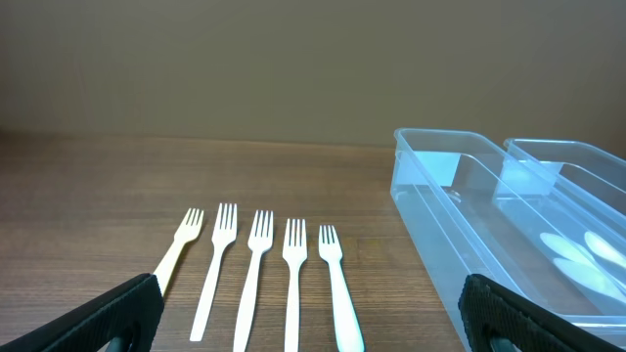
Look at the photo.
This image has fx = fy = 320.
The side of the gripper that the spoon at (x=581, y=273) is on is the right.
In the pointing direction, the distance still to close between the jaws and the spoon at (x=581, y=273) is 7.7 inches.
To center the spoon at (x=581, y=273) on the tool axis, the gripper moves 11.7 inches to the right and 7.0 inches down.
